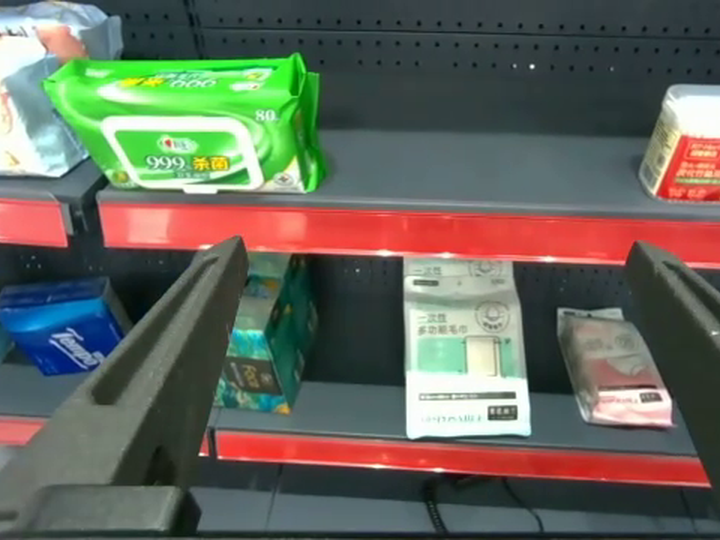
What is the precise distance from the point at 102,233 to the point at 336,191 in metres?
0.23

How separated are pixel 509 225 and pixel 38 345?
76.5cm

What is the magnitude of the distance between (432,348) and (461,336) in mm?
45

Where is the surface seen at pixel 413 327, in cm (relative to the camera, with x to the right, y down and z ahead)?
(7.7, 8.4, 70.8)

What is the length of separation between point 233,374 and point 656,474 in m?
0.61

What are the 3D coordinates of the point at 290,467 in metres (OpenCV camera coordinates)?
(-0.143, 0.409, 1.024)

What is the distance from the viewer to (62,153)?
47.5cm

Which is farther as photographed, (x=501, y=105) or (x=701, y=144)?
(x=501, y=105)

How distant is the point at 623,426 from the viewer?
67.6 cm

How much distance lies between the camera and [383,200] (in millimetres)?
419

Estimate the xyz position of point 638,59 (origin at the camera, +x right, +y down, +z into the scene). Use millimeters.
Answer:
(346, -263, 585)

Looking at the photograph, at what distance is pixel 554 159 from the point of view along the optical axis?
46.7 cm

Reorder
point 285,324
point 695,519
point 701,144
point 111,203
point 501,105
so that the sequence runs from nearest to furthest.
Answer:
1. point 701,144
2. point 111,203
3. point 501,105
4. point 285,324
5. point 695,519

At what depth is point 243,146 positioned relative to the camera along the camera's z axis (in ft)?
1.28

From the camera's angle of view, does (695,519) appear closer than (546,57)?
No

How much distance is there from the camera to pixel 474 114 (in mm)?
552

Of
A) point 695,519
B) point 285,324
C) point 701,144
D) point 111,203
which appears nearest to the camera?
point 701,144

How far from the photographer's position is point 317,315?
0.84 m

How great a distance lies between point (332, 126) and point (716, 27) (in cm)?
47.5

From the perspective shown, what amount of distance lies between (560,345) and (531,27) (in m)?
0.48

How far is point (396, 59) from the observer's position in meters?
0.63

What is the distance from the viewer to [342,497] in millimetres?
983
